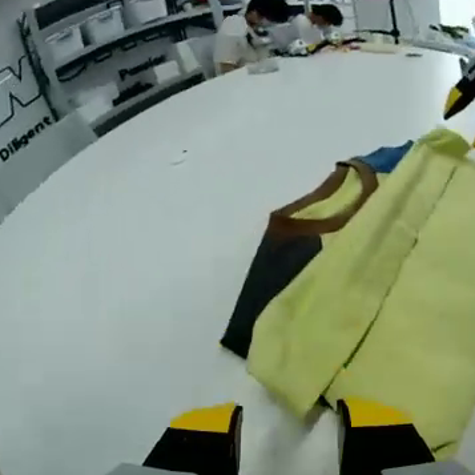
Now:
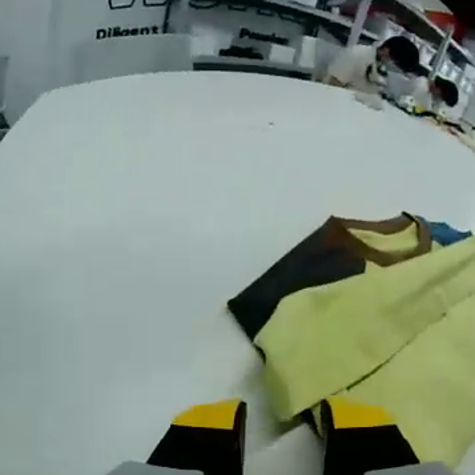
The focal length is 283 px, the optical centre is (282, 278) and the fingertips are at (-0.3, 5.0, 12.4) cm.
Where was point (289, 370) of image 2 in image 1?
[286, 379]
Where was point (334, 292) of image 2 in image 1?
[303, 282]
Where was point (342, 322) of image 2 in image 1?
[317, 309]
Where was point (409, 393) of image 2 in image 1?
[407, 342]
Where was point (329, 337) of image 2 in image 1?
[311, 328]
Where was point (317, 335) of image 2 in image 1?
[300, 333]
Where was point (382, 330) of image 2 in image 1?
[358, 294]
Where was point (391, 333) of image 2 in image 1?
[367, 293]
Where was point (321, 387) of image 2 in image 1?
[320, 377]
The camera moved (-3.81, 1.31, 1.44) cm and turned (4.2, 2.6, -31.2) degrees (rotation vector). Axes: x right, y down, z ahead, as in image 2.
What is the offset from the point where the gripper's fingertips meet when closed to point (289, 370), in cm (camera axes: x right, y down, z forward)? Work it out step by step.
Same point in image 1: (286, 379)
Lens distortion: small
With the camera's turn undone = (286, 379) rotated by (-4.2, -2.6, 31.2) degrees = (213, 386)
Shift in x = 213 - 289 = -76 px
Pixels from centre = 213 - 282 = -69 px
Depth = (focal length * move right - pixels from centre * move ahead) / shift = (283 * (-3.81) - (-69) * 1.44) / (-76) = (-1078.23 - (-99.36)) / (-76) = -978.87 / (-76) = 12.9 cm
Right of the camera: about 0.3 cm
Down from the camera: about 4.4 cm
From the fingertips = (right, down, depth) - fingertips = (0.3, 4.4, 12.9) - (-0.3, 5.0, 12.4) = (0.6, -0.6, 0.5) cm
Between the fingers? yes
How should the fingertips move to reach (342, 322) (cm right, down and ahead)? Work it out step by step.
Same point in image 1: (317, 309)
Lens distortion: small
With the camera's turn undone = (317, 309) rotated by (-4.2, -2.6, 31.2) degrees = (278, 339)
Shift in x = 278 - 342 = -64 px
Pixels from centre = 278 - 282 = -4 px
Depth = (focal length * move right - pixels from centre * move ahead) / shift = (283 * (-3.81) - (-4) * 1.44) / (-64) = (-1078.23 - (-5.76)) / (-64) = -1072.47 / (-64) = 16.8 cm
Right of the camera = (x - centre x) * depth / focal length = (342 - 282) * 16.8 / 283 = 3.6 cm
Down from the camera = (y - centre y) * depth / focal length = (322 - 278) * 16.8 / 283 = 2.6 cm
From the fingertips = (right, down, depth) - fingertips = (3.6, 2.6, 16.8) - (-0.3, 5.0, 12.4) = (3.9, -2.4, 4.4) cm
Between the fingers? no
